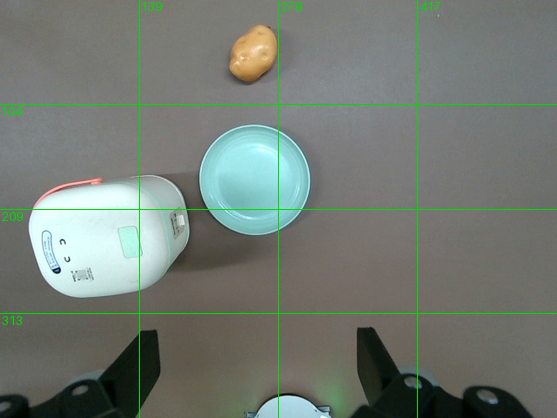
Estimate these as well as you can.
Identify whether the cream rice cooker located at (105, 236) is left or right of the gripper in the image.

left

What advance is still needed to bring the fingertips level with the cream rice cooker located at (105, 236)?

Around 30.1 centimetres forward.

